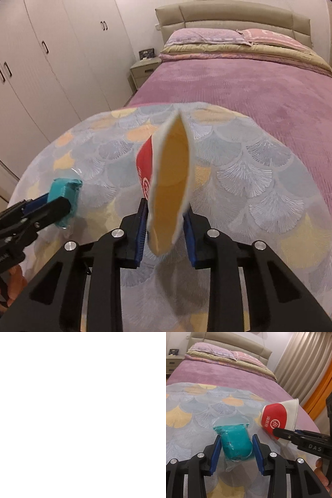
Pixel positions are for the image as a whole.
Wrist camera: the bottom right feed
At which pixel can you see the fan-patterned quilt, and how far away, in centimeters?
[176,412], 13.8 centimeters

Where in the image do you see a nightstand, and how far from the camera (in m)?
[170,364], 1.071 m

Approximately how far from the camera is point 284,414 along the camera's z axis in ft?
0.608

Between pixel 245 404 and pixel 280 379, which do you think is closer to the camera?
pixel 245 404

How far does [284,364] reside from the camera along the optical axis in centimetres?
221.0

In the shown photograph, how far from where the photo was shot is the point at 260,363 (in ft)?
5.412

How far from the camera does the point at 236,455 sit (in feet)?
0.334

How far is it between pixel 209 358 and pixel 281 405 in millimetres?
1318

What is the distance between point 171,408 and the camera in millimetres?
136

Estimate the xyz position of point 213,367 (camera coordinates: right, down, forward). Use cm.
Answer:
(-41.7, -58.8, 99.2)

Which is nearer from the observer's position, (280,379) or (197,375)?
(197,375)

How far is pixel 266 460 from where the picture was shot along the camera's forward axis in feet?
0.251

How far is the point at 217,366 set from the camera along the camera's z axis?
3.509 feet

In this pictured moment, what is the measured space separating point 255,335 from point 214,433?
245.5 centimetres

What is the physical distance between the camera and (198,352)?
3.107 ft

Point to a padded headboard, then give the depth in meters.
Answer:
[225, 336], 1.324 meters

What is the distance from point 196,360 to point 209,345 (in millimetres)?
353

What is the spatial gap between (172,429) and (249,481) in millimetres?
152

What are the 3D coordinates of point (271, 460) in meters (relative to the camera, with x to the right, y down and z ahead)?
(0.021, 0.040, 0.075)

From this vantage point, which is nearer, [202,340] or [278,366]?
[202,340]

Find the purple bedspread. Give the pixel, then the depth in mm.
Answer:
(222, 376), 875 mm
